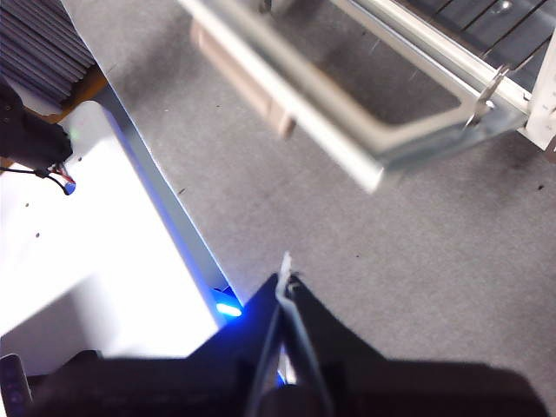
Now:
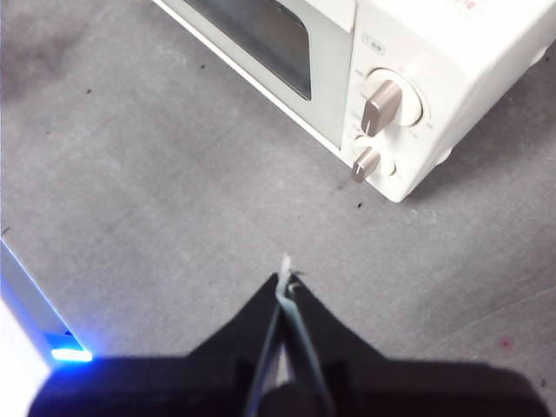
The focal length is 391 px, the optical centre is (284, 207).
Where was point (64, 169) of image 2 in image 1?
[230, 139]
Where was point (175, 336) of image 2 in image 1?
hidden
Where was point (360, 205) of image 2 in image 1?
[541, 187]
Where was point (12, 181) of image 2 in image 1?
[188, 148]
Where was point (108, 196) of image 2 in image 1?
[266, 165]
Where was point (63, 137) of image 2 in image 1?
[230, 110]
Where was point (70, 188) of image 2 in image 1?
[234, 156]
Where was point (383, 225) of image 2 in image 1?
out of view
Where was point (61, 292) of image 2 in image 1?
[223, 249]
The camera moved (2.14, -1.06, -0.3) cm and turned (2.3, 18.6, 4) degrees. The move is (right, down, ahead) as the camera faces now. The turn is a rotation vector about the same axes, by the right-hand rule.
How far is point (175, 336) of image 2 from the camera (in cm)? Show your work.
Match in image 1: hidden, so can't triangulate
Depth: about 33.2 cm
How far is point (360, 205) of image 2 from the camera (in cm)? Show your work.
Match in image 1: (541, 187)
Lens distortion: small
Without the rotation = (541, 187) rotated by (-2.3, -18.6, -4) degrees = (385, 193)
Disparity in x = 385 - 360 = 25 px
Pixels from centre = 385 - 284 = 101 px
Depth = (focal length * move right - pixels from centre * move ahead) / disparity = (391 * 2.14 - 101 * (-0.3)) / 25 = (836.74 - (-30.3)) / 25 = 867.04 / 25 = 34.7 cm
